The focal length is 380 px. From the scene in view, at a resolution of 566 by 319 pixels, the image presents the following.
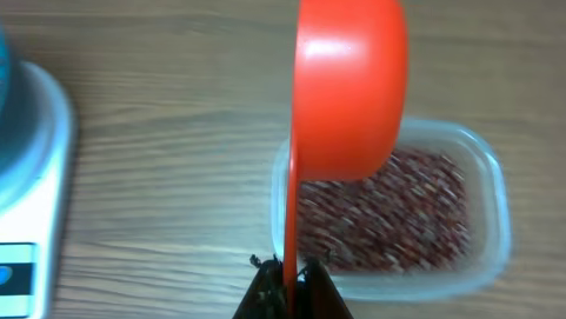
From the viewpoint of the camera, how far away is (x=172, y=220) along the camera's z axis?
329 millimetres

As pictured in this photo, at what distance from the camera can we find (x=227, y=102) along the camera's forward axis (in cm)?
35.2

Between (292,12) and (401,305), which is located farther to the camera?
(292,12)

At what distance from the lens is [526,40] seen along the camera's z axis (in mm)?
356

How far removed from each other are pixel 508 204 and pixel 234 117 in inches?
9.94

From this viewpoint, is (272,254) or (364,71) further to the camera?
(272,254)

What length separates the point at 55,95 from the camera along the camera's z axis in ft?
1.09

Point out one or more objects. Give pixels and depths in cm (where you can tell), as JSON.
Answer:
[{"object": "clear rounded-rectangular tub", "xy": [498, 191]}, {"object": "orange-red scoop", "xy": [350, 80], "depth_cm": 8.8}]

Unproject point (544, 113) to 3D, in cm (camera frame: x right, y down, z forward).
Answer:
(24.3, -4.2, 33.8)

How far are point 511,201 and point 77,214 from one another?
37.2cm

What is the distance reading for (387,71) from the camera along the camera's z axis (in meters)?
0.09

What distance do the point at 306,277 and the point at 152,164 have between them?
28.4cm

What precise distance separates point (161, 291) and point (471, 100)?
31.7 centimetres

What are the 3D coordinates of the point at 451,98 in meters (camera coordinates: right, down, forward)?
(0.157, -0.057, 0.345)

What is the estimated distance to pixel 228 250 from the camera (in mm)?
321

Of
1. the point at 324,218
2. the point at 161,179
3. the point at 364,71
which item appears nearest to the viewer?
the point at 364,71

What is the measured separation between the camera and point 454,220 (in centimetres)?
28.1

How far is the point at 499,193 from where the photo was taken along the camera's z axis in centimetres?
25.0
